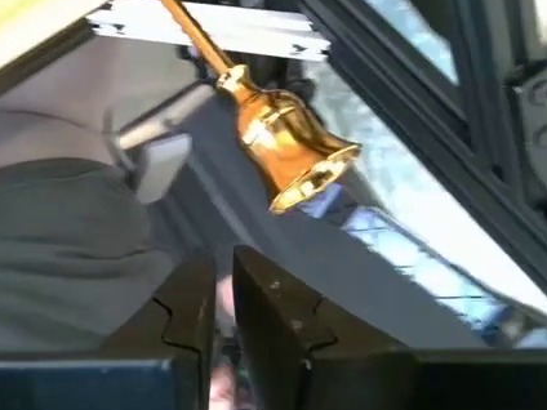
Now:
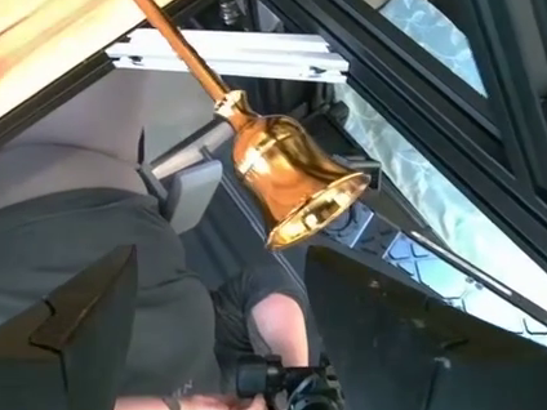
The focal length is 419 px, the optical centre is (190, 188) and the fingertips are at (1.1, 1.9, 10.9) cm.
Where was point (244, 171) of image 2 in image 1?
[249, 142]
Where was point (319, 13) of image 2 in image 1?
out of view
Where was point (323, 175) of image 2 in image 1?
[323, 149]
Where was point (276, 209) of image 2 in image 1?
[280, 179]
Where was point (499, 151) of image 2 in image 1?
[463, 131]
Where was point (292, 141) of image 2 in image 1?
[294, 115]
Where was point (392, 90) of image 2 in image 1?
[369, 71]
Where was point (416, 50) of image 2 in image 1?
[393, 34]
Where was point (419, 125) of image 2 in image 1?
[393, 105]
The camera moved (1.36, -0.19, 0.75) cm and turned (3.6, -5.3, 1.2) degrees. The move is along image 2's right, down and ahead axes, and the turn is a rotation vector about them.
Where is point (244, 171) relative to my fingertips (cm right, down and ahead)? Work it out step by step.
In image 1: (249, 142)
Lens distortion: small
Without the rotation = (249, 142) rotated by (-3.6, 5.3, -1.2) degrees = (288, 166)
Shift in x = 288 − 244 = 44 px
Pixels from centre = 288 − 190 = 98 px
Depth = (focal length × move right − pixels from centre × move ahead) ÷ shift = (419 × 1.36 − 98 × 0.75) ÷ 44 = (569.84 − 73.5) ÷ 44 = 496.34 ÷ 44 = 11.3 cm
Right of the camera = (x − centre x) × depth ÷ focal length = (244 − 190) × 11.3 ÷ 419 = 1.5 cm
Down from the camera = (y − centre y) × depth ÷ focal length = (171 − 188) × 11.3 ÷ 419 = -0.5 cm
Offset = (right, down, depth) − fingertips = (1.5, -0.5, 11.3) − (1.1, 1.9, 10.9) = (0.4, -2.4, 0.4) cm
Between the fingers? no
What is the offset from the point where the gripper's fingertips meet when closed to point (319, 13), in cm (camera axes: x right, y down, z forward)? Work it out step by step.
In image 1: out of view, so can't triangulate
Depth by eye ≈ 23.9 cm
Right of the camera = (x − centre x) × depth ÷ focal length = (319 − 190) × 23.9 ÷ 419 = 7.4 cm
Down from the camera = (y − centre y) × depth ÷ focal length = (13 − 188) × 23.9 ÷ 419 = -10.0 cm
Offset = (right, down, depth) − fingertips = (7.4, -10.0, 23.9) − (1.1, 1.9, 10.9) = (6.3, -11.9, 13.0) cm
Between the fingers? no
